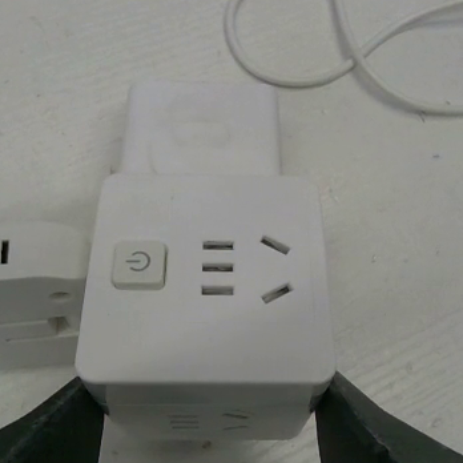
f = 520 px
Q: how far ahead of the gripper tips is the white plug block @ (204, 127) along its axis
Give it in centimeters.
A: 7.5 centimeters from the fingertips.
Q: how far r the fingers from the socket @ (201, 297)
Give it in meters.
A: I estimate 0.036 meters.
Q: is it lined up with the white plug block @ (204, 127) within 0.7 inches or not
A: no
